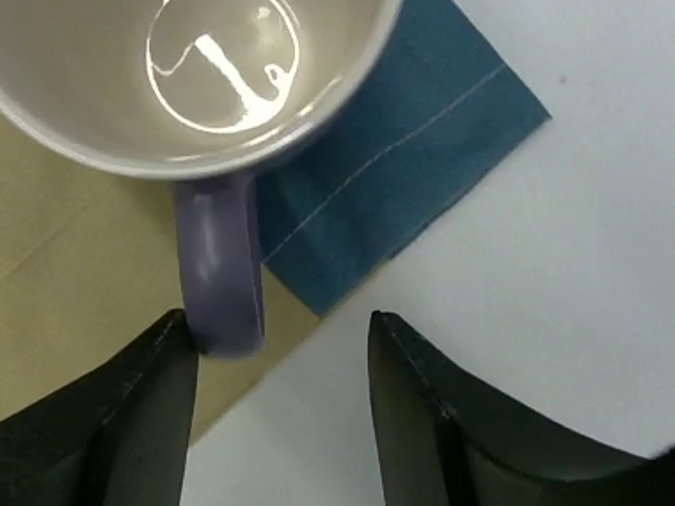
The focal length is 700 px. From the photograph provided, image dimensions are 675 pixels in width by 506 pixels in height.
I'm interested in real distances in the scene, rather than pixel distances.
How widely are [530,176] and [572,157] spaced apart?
0.048ft

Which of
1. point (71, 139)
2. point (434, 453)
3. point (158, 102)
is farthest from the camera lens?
point (158, 102)

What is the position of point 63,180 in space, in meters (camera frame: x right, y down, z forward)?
(-0.082, -0.022, 0.203)

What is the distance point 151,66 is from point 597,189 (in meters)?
0.140

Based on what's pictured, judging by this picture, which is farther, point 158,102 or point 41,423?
point 158,102

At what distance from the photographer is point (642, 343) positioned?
22.5 cm

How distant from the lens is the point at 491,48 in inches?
8.48

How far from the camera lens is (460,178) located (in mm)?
215

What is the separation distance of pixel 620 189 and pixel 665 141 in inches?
0.81

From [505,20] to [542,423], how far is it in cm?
16.0

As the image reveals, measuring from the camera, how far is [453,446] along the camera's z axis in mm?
77

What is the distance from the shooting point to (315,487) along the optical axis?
0.218 metres

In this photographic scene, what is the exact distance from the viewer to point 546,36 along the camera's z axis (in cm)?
21.8

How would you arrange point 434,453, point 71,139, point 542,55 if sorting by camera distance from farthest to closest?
point 542,55
point 71,139
point 434,453

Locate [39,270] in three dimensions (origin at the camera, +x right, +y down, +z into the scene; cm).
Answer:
(-9.0, 0.5, 20.4)

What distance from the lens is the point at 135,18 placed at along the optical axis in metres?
0.183

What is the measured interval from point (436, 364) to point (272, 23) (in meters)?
0.127

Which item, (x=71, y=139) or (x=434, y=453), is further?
(x=71, y=139)

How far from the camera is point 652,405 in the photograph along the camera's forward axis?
22.6 cm

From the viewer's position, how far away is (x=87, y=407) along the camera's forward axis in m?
0.088

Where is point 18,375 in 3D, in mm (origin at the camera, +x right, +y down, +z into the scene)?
(-96, 37, 205)

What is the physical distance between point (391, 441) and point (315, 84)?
11.3 centimetres

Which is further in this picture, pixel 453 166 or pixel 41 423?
pixel 453 166
